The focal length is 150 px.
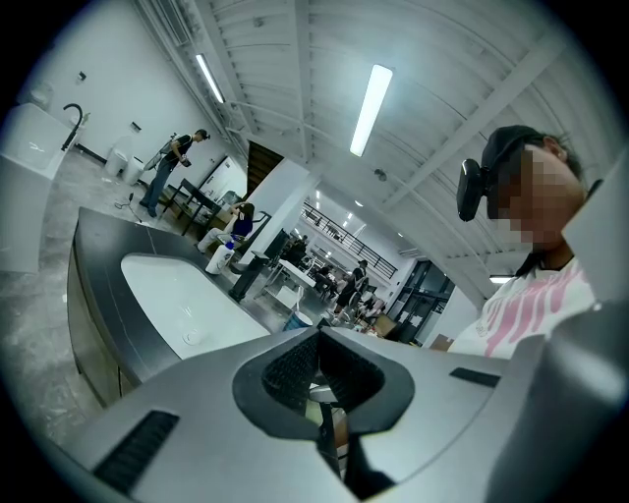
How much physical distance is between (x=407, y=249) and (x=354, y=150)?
3906mm

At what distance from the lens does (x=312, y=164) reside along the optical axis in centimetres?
277.8

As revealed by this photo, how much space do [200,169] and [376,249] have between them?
6296mm

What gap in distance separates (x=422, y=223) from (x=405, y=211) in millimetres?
389

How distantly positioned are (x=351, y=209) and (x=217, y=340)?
4.326 metres

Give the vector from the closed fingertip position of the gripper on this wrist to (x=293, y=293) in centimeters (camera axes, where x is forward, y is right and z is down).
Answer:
(220.4, -38.2, 58.4)

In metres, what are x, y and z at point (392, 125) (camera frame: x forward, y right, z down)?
(1.295, 0.887, -1.505)

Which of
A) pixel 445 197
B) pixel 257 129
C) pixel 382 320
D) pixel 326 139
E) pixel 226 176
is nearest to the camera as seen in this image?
pixel 445 197

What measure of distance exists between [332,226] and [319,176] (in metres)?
2.197

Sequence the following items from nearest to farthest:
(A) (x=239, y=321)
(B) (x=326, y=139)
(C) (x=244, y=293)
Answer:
(A) (x=239, y=321), (C) (x=244, y=293), (B) (x=326, y=139)

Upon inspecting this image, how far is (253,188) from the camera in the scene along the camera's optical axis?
4323 mm

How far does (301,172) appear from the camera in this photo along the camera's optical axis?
9.975 feet

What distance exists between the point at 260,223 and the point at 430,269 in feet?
20.080

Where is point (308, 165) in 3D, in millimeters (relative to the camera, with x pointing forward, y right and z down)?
(2786, -177, -1820)

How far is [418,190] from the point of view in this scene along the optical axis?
6.132ft

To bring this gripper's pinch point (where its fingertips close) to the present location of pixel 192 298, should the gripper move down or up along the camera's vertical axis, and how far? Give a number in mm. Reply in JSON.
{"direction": "down", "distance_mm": 75}

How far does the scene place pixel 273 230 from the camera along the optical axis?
2623 millimetres

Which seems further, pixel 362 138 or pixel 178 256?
pixel 362 138

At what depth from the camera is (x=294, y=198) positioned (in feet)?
8.801

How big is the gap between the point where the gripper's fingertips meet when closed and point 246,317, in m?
0.425

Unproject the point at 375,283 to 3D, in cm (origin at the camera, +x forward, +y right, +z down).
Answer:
(497.4, 209.0, 105.5)

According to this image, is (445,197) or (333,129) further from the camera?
(333,129)

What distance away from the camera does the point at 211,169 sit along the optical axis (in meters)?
3.934

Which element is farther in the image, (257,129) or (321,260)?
(321,260)

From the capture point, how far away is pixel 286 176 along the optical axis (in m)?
3.031

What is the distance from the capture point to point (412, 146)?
1.377 meters

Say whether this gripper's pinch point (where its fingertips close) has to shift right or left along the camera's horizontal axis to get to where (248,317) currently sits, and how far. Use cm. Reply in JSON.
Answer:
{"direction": "left", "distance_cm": 23.0}
